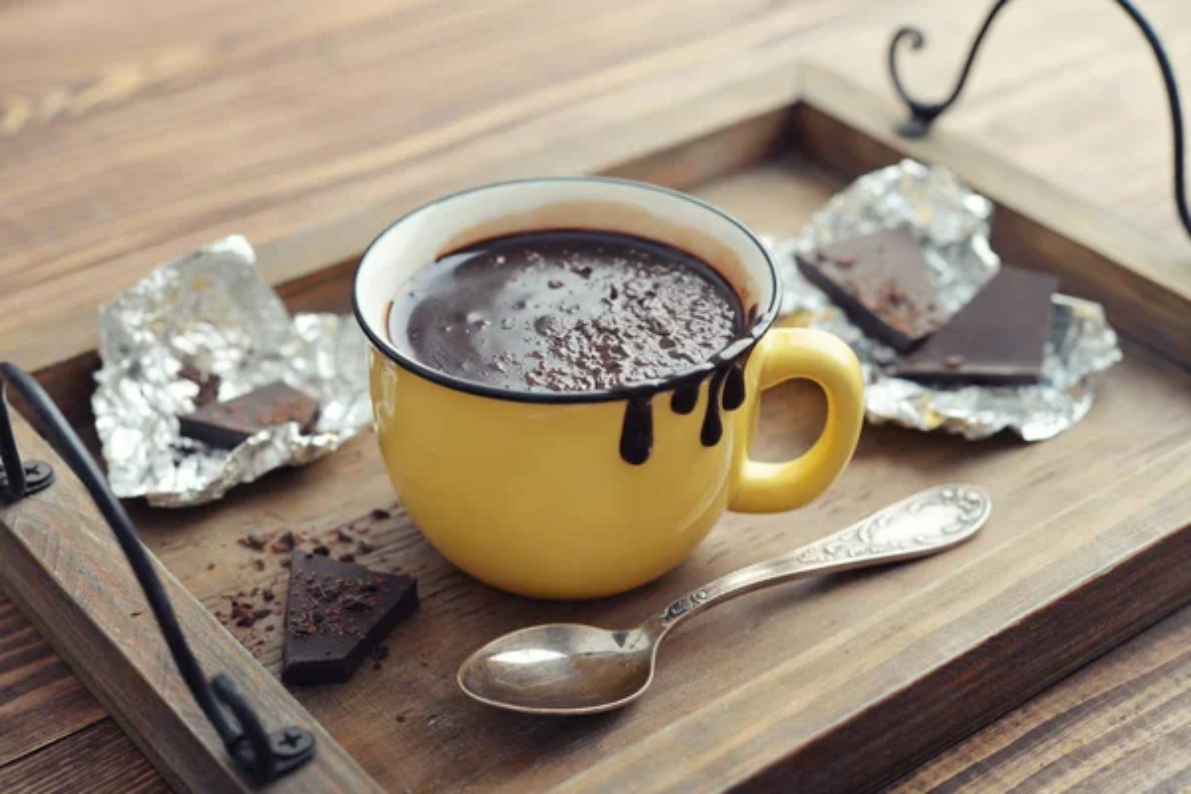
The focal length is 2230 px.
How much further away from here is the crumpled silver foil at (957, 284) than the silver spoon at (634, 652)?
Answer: 0.134 m
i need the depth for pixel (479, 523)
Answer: 0.486 m
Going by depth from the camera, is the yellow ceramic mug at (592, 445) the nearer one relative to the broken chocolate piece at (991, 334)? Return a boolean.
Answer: true
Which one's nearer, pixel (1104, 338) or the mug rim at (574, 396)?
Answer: the mug rim at (574, 396)
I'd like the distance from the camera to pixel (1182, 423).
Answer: 0.564 m
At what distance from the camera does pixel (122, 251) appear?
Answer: 0.630 m
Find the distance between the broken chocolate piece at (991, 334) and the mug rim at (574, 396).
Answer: 0.164 m
